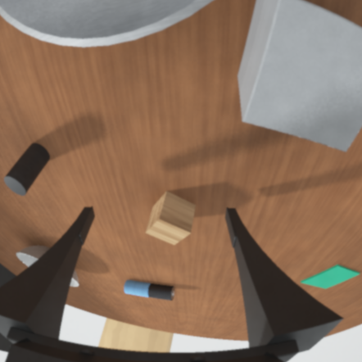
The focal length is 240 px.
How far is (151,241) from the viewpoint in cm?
21.6

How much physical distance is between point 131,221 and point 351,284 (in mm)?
297

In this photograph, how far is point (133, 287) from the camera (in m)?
0.305

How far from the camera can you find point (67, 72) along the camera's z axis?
103 millimetres

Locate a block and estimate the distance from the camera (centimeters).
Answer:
(171, 219), 14.7 centimeters

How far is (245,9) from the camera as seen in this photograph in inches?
2.84

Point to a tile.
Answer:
[331, 277]

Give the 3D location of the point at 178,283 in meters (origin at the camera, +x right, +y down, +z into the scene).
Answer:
(-0.003, 0.137, 0.297)

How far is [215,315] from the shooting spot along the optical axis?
0.422 meters

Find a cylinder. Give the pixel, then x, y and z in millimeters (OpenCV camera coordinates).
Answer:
[27, 169], at (-99, -8, 132)

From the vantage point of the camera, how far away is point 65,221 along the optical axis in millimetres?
223

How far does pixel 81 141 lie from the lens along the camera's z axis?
0.450ft

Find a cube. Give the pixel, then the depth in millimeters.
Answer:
[310, 70], 51 millimeters

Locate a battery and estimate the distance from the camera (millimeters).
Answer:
[149, 290], 300 millimeters

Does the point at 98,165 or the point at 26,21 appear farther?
the point at 98,165

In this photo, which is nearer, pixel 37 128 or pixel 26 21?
pixel 26 21

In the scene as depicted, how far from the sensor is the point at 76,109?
12.0 cm

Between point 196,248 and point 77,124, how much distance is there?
147 mm

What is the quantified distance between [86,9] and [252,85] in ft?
0.221

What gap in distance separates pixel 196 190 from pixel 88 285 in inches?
15.16

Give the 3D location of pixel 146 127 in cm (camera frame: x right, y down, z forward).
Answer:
(-1.8, -2.8, 12.3)
